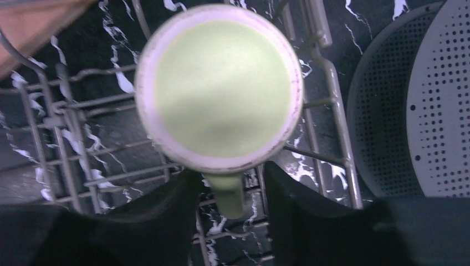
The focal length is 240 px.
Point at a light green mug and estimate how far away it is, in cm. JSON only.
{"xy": [219, 81], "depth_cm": 8.7}
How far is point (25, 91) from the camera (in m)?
0.177
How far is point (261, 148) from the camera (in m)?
0.087
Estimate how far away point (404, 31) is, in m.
0.203
